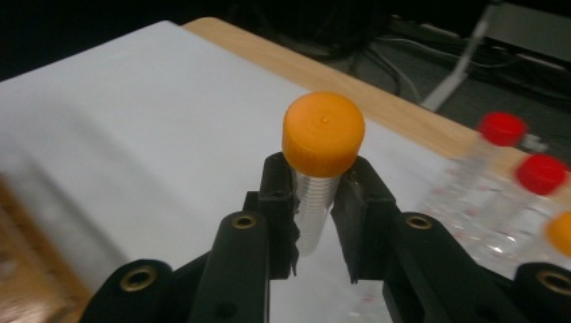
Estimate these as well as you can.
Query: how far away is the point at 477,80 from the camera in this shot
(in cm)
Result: Approximately 155.5 cm.
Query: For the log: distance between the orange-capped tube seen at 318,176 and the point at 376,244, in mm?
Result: Approximately 26 mm.
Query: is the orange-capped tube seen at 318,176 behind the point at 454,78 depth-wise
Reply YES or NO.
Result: NO.
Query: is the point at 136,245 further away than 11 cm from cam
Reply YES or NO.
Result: YES.
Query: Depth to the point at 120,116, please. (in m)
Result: Approximately 0.365 m.
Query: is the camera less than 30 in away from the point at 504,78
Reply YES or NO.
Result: NO.
